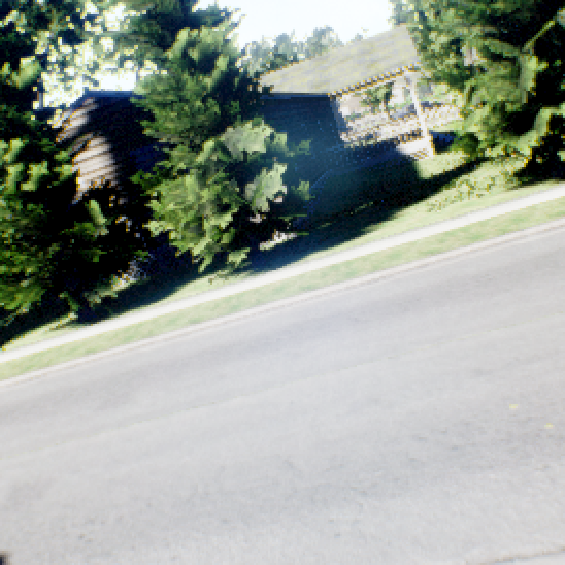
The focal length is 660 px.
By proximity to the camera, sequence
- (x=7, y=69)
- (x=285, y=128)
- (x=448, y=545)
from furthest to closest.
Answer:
(x=285, y=128), (x=7, y=69), (x=448, y=545)

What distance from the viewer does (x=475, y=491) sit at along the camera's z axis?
5.56 metres

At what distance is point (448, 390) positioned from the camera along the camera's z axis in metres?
7.48

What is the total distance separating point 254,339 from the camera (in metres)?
12.2

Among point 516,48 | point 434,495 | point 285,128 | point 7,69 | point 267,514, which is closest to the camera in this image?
point 434,495

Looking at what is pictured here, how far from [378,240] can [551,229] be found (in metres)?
4.87

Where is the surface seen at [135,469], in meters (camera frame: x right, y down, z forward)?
(-1.81, 2.28, 8.47)

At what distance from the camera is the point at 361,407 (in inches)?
310

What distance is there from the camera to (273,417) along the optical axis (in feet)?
27.9

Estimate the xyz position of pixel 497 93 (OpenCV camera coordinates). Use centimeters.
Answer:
(509, -448, 1505)

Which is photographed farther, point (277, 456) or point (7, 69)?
point (7, 69)

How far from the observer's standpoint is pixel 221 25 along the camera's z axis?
16.5m

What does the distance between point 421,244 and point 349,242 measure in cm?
386

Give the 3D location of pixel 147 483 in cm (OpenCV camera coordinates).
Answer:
(-155, 230, 795)

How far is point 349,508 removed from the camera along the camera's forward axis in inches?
235

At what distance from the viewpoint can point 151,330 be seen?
604 inches

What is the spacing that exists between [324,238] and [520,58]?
7.67 meters

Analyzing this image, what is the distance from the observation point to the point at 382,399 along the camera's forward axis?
788cm

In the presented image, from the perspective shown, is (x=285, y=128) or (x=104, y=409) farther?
(x=285, y=128)

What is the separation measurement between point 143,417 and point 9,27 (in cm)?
1379

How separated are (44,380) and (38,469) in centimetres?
544

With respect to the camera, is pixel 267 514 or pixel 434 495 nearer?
pixel 434 495

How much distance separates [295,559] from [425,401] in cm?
257
